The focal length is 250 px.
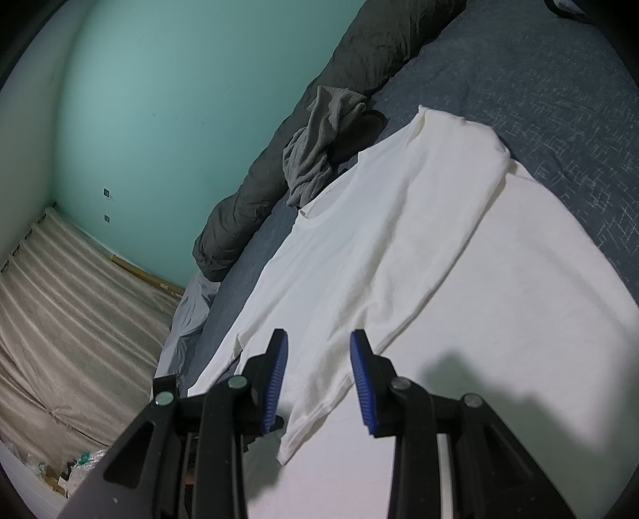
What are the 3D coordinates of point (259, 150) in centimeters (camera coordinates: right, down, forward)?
(-30.7, -65.4, 115.6)

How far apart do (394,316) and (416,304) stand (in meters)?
0.022

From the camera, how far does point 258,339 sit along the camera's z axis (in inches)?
16.42

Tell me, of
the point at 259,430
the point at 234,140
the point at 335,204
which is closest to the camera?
the point at 259,430

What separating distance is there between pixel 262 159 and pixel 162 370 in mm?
1111

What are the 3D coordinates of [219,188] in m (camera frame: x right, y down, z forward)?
(-0.587, -0.513, 1.321)

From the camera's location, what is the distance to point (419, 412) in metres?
0.063

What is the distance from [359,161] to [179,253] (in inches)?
68.10

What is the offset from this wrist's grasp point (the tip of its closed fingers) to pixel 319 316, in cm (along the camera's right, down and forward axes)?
(0.0, 1.4, 16.4)

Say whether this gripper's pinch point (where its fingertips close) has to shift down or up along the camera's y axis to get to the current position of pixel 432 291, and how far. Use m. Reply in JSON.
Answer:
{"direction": "up", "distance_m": 0.023}

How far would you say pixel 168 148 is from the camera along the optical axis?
44.11 inches

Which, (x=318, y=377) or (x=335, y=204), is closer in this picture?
(x=318, y=377)

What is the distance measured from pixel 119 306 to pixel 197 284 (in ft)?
2.968

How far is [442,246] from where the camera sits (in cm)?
18.0

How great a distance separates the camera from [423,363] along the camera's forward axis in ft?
0.498

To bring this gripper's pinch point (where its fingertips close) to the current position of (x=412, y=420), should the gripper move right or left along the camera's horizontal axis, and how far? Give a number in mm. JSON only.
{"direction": "right", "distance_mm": 27}

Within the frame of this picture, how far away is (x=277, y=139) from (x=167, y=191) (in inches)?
36.08

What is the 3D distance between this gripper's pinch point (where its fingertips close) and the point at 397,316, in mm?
88

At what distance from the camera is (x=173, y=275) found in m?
1.889

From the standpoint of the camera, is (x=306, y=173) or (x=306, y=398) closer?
(x=306, y=398)

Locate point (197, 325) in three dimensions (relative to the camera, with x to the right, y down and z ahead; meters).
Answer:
(-0.637, 0.268, 1.174)

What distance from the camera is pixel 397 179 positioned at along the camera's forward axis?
0.270 meters

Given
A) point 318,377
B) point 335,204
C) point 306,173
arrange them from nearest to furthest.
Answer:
point 318,377
point 335,204
point 306,173

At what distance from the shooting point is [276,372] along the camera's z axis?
95 mm

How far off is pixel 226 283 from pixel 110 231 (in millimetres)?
1457

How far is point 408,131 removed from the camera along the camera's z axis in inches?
12.19

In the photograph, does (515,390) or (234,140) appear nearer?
(515,390)
